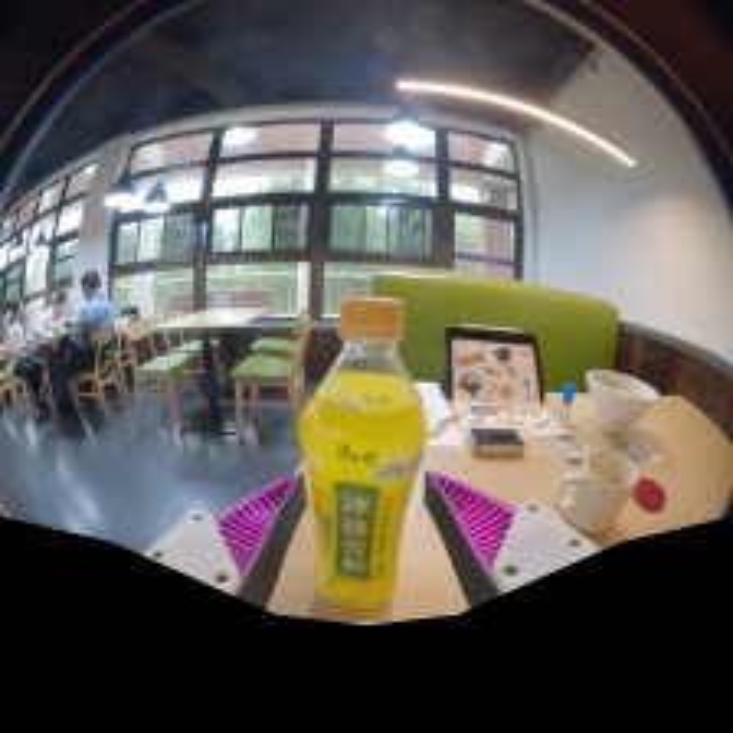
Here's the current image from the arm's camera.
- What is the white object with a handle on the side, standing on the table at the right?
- A mug
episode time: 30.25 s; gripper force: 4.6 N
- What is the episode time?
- The episode time is 30.25 s.
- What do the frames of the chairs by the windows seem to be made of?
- The chair frames seem to be made of light-coloured wood.
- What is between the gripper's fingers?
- A bottle of yellow drink
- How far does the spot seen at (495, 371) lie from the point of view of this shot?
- 63 centimetres
